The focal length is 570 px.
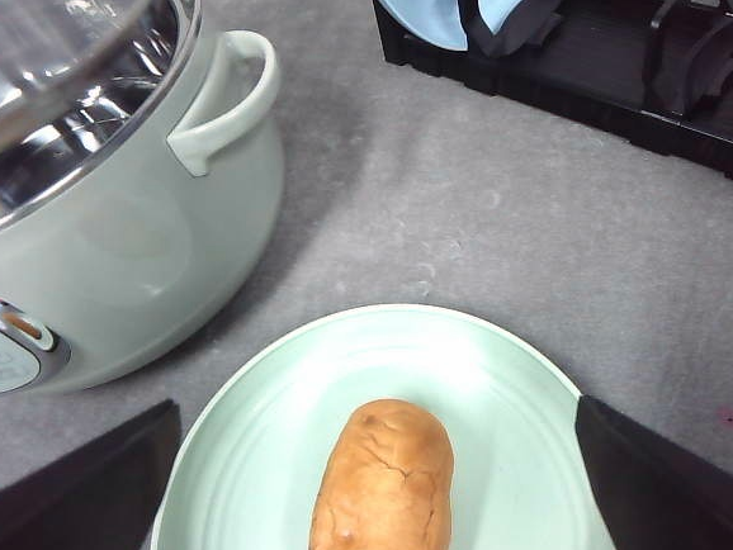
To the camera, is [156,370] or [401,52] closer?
[156,370]

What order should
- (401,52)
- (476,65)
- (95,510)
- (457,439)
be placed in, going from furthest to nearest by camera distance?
(401,52) → (476,65) → (457,439) → (95,510)

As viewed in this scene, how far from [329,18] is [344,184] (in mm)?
189

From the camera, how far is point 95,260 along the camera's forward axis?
245 millimetres

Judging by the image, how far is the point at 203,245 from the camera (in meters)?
0.281

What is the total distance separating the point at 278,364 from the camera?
0.292 metres

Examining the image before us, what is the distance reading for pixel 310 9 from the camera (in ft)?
1.631

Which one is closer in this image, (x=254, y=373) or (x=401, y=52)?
(x=254, y=373)

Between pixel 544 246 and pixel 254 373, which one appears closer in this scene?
pixel 254 373

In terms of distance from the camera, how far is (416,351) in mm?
290

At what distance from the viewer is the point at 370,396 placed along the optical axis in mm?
289

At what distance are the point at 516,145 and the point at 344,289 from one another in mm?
145

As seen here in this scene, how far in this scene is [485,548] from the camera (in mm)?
243

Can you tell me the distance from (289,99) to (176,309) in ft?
0.705

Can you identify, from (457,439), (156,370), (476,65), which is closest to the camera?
(457,439)

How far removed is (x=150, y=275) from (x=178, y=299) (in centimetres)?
2.2

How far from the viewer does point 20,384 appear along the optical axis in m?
0.268

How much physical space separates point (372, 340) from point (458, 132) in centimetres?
16.6

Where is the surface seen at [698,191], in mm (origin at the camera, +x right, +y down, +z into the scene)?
(185, -46, 318)

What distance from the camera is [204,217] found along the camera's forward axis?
0.276 m

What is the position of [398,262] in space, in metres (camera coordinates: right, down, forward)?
(0.019, -0.007, 0.335)

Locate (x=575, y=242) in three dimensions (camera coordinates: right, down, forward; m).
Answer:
(0.116, -0.018, 0.317)

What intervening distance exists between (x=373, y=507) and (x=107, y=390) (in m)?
0.193
